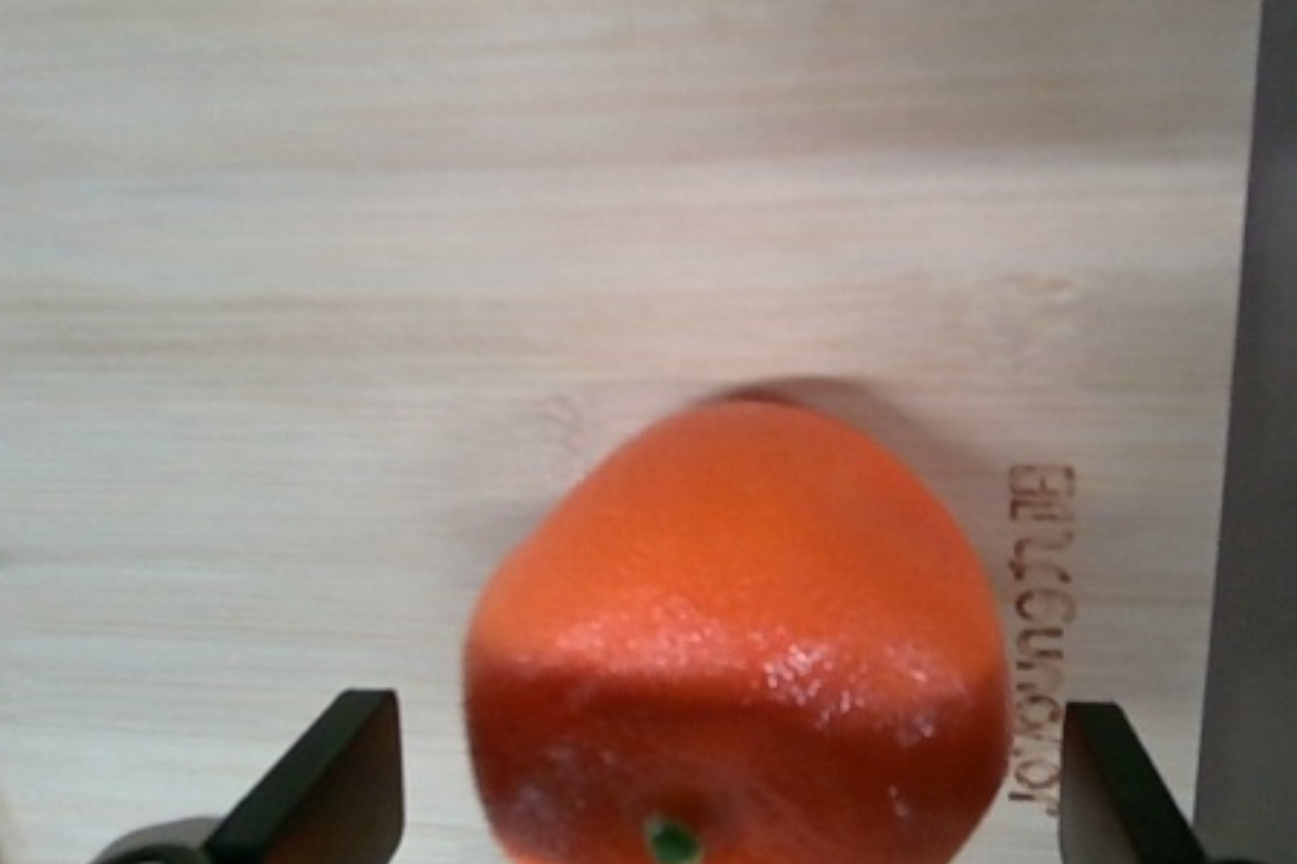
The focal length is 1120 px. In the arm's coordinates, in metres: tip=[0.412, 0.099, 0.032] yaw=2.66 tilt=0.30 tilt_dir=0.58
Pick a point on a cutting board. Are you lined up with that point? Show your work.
Cutting board: pixel (296, 238)
Spot straight below the gripper: (733, 762)
Offset right in the image ≈ -0.073 m
Offset up in the image ≈ 0.070 m
Image right, in the arm's axes = (cos(yaw), sin(yaw)) = (cos(2.66), sin(2.66)) = (-0.886, 0.463)
Image up, in the arm's axes = (-sin(yaw), cos(yaw)) = (-0.463, -0.886)
Move = offset right * image right + offset up * image up = -0.073 * (-0.886, 0.463) + 0.070 * (-0.463, -0.886) = (0.032, -0.096) m
Goal = tip + move = (0.412, 0.099) + (0.032, -0.096) = (0.444, 0.003) m
Distance to move = sqrt(0.032^2 + (-0.096)^2) = 0.101 m
Lined up (within 0.02 m)? 0.101 >= 0.02, so no
